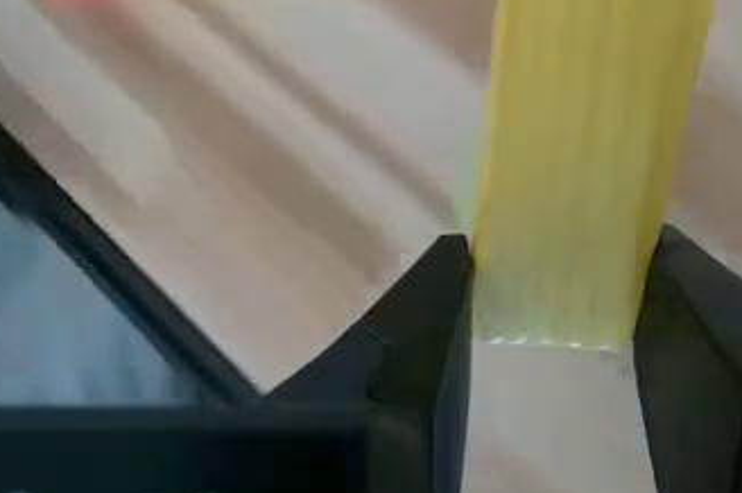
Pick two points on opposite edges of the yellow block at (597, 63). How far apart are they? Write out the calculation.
Actual size: about 2.2 cm
Edges: (497, 51), (694, 76)
Size in pixels = sqrt((694 - 497)^2 + (76 - 51)^2) = 199 px
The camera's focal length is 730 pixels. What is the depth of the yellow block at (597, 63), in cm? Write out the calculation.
Distance = focal length * actual size / size in pixels = 730 * 2.2 / 199 = 8.1 cm
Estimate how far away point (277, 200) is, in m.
0.26
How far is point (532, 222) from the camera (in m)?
0.09
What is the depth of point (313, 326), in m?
0.26
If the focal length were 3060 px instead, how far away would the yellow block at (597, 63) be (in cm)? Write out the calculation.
Distance = focal length * actual size / size in pixels = 3060 * 2.2 / 199 = 33.8 cm
